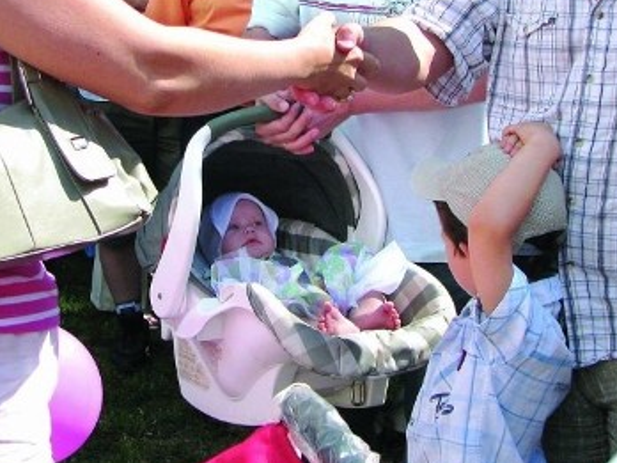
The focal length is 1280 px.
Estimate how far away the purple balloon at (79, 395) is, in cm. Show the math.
Edge pixels: (71, 333), (56, 462)
Real size: about 25.3 cm
Size in the image = sqrt((71 - 56)^2 + (462 - 333)^2) = 130 px
Distance from the camera = focal length * real size / size in the image = 1280 * 25.3 / 130 = 249.1 cm
